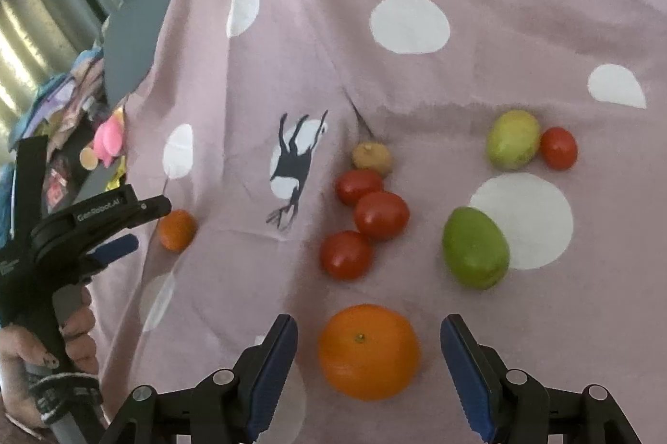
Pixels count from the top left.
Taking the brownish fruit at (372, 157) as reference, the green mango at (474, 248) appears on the right side in the photo.
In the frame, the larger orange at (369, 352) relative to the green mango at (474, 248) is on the left.
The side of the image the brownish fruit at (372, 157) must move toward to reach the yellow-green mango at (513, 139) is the right.
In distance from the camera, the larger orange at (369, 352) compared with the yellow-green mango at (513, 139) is closer.
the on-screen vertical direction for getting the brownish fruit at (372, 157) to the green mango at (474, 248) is down
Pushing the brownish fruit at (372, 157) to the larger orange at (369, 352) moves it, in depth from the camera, closer
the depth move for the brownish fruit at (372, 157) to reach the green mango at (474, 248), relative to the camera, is closer
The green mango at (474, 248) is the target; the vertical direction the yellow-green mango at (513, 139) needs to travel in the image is down.
